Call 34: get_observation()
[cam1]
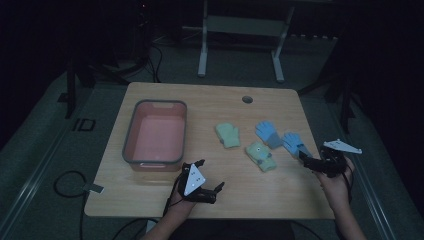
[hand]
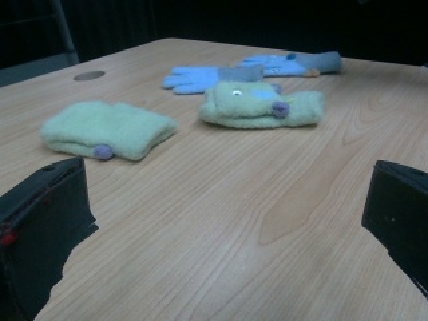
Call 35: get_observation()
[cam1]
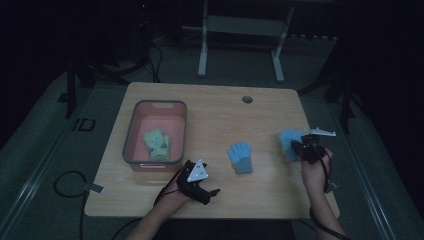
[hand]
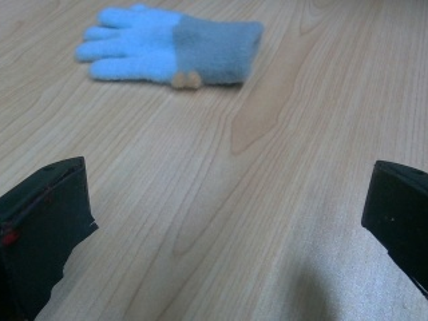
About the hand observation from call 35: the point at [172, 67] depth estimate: 179 millimetres
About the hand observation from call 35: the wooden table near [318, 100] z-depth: 175 millimetres
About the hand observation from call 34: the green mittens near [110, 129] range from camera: 253 millimetres
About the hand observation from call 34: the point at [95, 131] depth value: 250 millimetres
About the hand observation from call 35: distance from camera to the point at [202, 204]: 133 millimetres
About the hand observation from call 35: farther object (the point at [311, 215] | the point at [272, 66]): the point at [272, 66]
